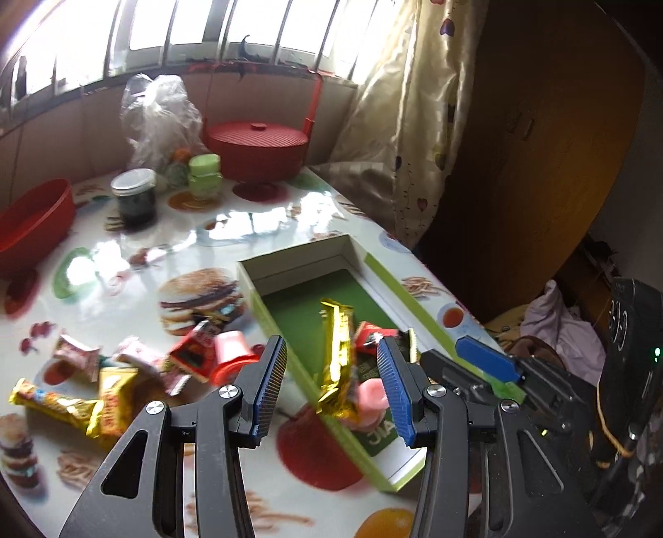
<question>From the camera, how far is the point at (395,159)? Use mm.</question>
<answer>Around 634 mm</answer>
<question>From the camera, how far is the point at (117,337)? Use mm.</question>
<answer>Around 178 mm</answer>
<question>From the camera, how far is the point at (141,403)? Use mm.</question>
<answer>Around 150 mm</answer>
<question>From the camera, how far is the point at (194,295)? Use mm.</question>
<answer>Around 240 mm</answer>
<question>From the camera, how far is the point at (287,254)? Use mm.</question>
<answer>Around 275 mm</answer>
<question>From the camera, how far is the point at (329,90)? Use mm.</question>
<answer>Around 608 mm</answer>
